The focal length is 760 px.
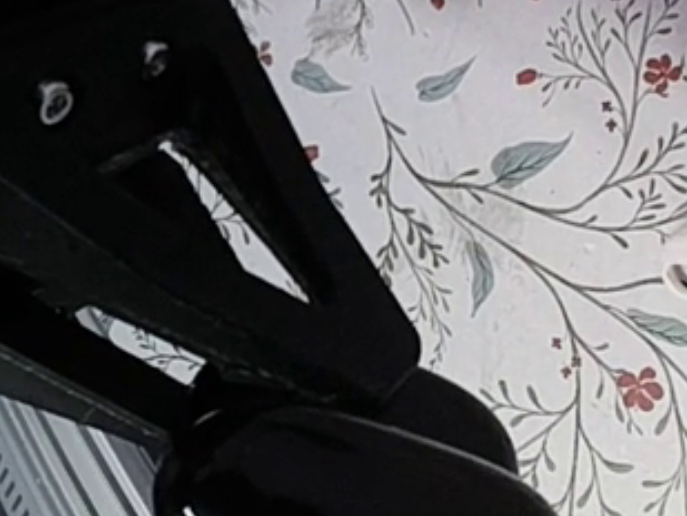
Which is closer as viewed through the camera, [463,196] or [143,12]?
[143,12]

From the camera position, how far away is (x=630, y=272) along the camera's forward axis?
0.244 metres

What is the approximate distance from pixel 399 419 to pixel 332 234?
1.15 inches

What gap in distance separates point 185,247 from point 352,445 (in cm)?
3.4

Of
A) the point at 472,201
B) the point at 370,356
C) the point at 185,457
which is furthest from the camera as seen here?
the point at 472,201

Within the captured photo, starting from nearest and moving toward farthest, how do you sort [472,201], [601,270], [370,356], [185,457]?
[185,457] → [370,356] → [601,270] → [472,201]

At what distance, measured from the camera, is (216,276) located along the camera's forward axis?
0.099 meters

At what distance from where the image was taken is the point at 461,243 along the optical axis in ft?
0.915

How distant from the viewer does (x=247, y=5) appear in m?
0.338

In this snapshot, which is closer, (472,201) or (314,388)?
(314,388)

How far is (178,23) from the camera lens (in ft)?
0.393

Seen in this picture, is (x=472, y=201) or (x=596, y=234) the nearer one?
(x=596, y=234)

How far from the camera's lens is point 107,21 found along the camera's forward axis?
0.111 metres

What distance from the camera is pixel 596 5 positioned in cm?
24.8

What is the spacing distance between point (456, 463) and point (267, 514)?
0.024 metres

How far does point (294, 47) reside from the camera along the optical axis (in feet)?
1.057

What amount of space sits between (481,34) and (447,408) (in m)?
0.195

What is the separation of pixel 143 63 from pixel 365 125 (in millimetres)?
194

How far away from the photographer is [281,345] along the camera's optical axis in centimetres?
9.8

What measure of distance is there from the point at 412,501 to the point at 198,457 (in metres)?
0.025

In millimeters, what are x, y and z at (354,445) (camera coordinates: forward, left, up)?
(86, -2, -22)

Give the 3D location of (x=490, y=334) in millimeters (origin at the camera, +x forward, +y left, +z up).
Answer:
(272, -53, -28)

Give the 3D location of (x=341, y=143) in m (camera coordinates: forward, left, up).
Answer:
(0.308, 0.001, 0.047)
